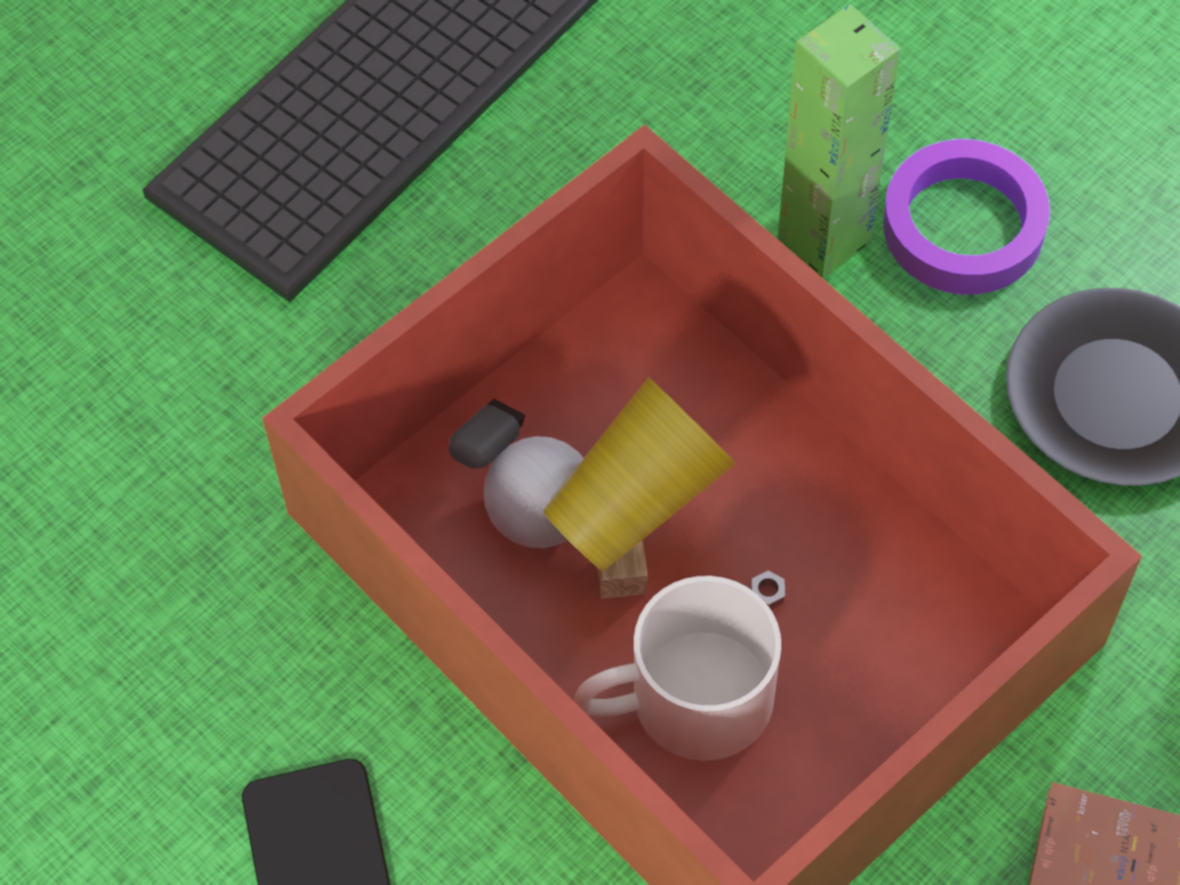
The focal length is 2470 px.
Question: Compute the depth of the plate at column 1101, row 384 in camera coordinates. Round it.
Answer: 154 cm

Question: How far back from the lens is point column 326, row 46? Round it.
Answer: 167 cm

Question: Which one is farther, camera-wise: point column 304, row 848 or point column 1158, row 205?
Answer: Point column 1158, row 205

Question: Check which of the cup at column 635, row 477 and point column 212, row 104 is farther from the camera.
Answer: Point column 212, row 104

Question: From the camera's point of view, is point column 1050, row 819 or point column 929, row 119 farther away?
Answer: Point column 929, row 119

